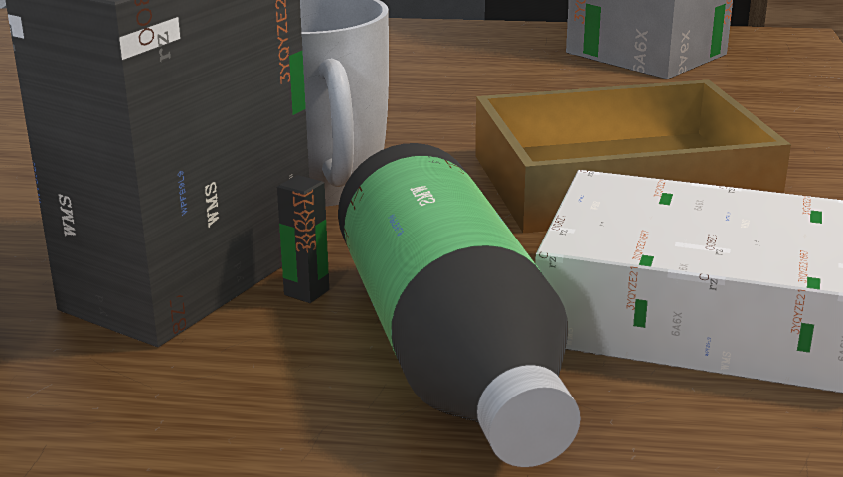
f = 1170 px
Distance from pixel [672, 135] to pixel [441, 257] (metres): 0.289 m
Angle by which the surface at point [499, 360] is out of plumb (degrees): 55°
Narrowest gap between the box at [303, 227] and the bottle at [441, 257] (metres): 0.007 m
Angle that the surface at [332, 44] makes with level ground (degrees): 90°
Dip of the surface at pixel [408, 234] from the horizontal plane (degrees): 35°
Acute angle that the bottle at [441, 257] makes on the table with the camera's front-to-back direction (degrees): 14°
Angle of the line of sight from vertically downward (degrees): 63°
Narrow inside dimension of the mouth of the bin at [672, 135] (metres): 0.089 m
